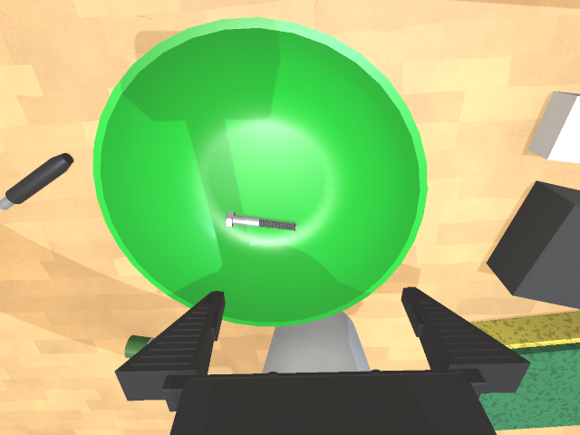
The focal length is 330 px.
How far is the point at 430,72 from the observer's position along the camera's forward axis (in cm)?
14.4

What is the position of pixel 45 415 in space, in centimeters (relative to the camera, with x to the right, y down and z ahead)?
(-20.2, 16.4, 27.7)

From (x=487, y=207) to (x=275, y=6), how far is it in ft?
0.458

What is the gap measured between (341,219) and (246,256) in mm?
55

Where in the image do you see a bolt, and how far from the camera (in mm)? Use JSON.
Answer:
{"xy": [256, 222], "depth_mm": 171}

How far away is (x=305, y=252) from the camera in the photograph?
18.0cm

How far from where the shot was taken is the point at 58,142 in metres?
0.166

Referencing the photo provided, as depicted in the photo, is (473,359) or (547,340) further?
(547,340)

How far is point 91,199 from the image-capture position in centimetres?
18.0

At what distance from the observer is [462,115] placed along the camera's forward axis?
15.2cm

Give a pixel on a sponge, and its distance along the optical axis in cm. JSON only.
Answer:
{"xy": [546, 373], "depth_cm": 18.8}

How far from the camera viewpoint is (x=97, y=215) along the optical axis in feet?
0.606

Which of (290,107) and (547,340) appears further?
(547,340)

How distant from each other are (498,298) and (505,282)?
0.037m

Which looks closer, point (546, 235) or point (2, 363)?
point (546, 235)

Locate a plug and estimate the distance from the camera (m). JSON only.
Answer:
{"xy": [36, 180], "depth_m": 0.167}

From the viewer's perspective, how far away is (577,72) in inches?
5.59

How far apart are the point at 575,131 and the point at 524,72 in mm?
32

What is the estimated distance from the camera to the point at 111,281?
8.13 inches

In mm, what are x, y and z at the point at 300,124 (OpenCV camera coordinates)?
(5, -42, 153)

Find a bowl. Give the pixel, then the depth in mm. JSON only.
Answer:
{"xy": [264, 159], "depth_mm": 161}
